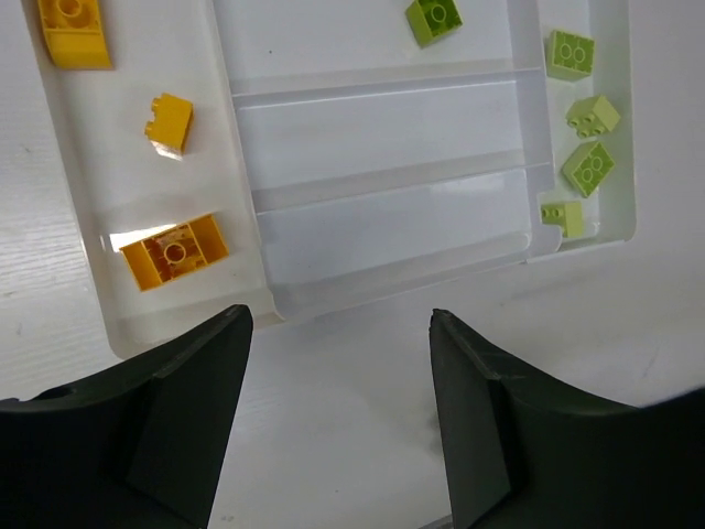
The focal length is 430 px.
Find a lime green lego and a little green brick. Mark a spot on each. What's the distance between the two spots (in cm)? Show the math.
Lime green lego: pixel (590, 162), depth: about 40.9 cm
Little green brick: pixel (566, 215), depth: about 39.3 cm
Offset in the image plane: about 6.1 cm
Depth offset = 40.9 - 39.3 = 1.6 cm
Total distance = sqrt(offset in the image plane^2 + depth offset^2) = sqrt(6.1^2 + 1.6^2) = 6.3 cm
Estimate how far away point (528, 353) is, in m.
0.44
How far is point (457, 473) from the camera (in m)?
0.11
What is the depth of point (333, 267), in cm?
35.3
